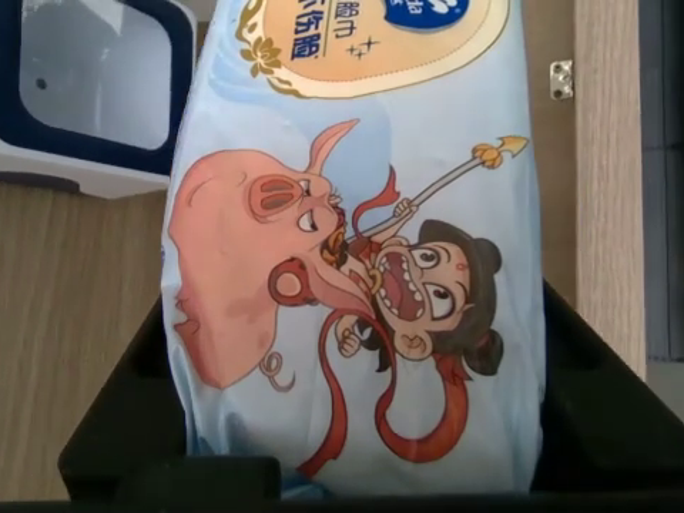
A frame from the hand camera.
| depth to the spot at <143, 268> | 11.7 in. |
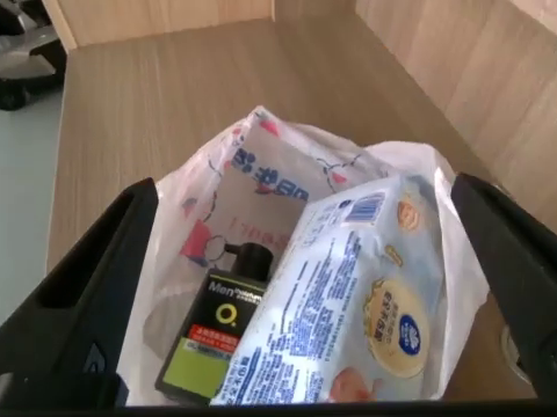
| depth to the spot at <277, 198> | 14.7 in. |
